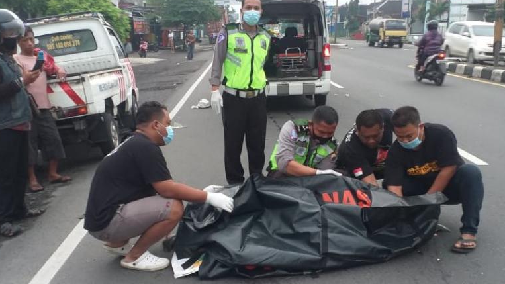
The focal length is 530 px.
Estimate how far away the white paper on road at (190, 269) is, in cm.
366.0
